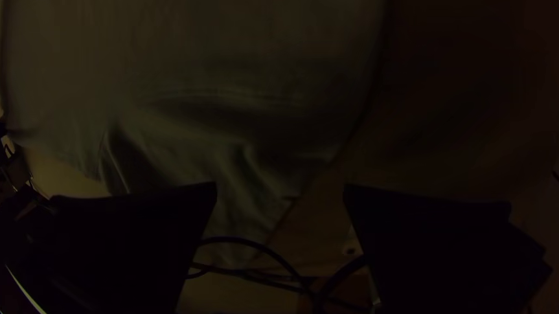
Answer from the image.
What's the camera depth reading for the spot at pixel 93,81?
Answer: ~11.2 centimetres
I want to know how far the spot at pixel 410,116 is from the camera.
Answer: ~10.7 centimetres
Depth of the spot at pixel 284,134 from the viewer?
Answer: ~11.9 centimetres
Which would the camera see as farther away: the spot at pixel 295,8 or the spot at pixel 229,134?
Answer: the spot at pixel 229,134
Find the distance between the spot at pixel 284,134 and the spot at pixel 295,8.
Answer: ~6.5 centimetres
